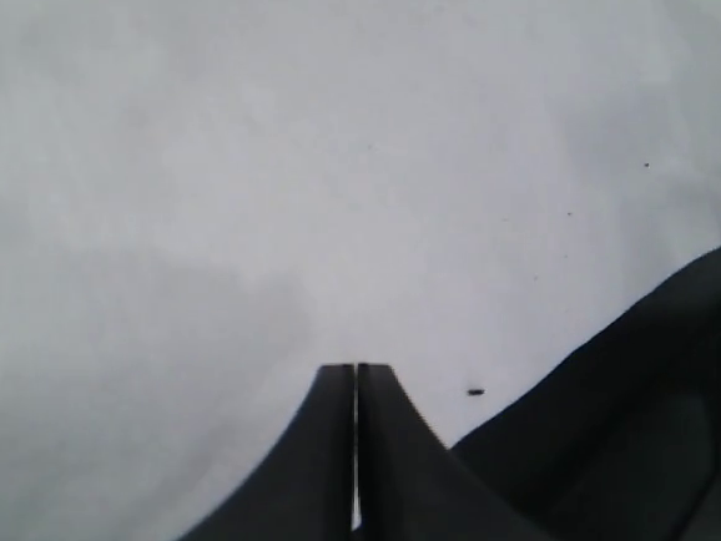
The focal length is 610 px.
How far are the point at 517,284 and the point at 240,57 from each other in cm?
14.7

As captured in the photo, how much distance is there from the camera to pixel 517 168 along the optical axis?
28.1cm

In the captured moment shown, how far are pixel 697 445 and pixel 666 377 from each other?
42 mm

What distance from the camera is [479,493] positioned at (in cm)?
7.6

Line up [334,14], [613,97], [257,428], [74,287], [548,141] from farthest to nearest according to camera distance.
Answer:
1. [613,97]
2. [548,141]
3. [334,14]
4. [257,428]
5. [74,287]

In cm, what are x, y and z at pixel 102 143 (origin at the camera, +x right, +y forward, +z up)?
(-6.8, 16.1, 3.4)

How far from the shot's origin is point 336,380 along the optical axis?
0.352ft

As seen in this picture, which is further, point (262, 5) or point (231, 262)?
point (262, 5)

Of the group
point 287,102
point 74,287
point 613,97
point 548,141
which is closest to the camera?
point 74,287

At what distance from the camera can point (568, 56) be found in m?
0.328

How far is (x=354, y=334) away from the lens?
0.205 metres

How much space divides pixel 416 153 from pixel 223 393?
121mm

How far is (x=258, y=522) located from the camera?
0.225 feet

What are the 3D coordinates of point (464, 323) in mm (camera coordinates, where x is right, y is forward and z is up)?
(40, 240, -20)

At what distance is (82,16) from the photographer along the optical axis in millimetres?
165

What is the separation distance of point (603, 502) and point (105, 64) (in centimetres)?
26.1

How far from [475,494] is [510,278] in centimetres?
19.7

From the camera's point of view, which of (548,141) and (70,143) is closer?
(70,143)

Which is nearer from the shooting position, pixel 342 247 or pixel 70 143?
pixel 70 143

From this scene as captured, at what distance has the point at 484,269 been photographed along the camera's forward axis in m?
0.254

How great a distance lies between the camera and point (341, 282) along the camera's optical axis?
0.672 feet

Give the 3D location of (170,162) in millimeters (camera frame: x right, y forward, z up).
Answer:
(-54, 173, 31)

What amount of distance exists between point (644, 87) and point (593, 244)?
13.5 centimetres
